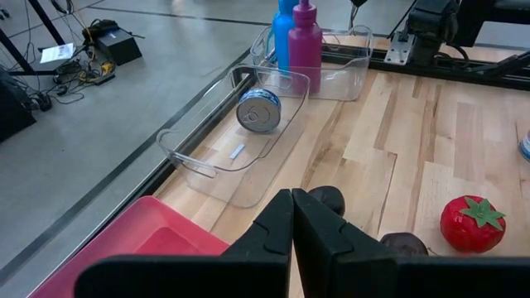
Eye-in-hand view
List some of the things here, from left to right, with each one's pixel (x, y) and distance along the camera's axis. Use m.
- pink plastic bin: [149, 226]; 0.393 m
- clear plastic bin: [235, 165]; 0.496 m
- metal can: [258, 111]; 0.508 m
- blue bottle: [282, 22]; 0.584 m
- purple bottle: [305, 40]; 0.542 m
- clear plastic bin: [342, 83]; 0.577 m
- red plastic tomato: [469, 223]; 0.314 m

